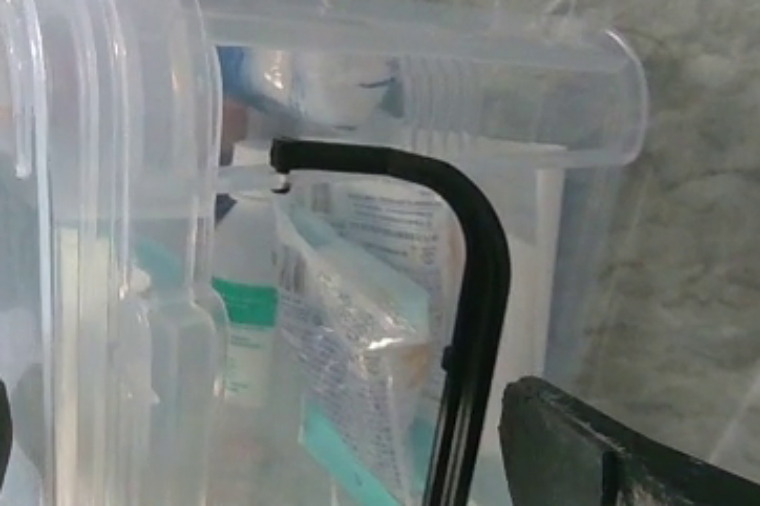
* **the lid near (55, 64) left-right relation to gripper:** left
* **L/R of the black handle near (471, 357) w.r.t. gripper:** right
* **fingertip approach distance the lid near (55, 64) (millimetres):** 20
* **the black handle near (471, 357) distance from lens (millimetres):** 135
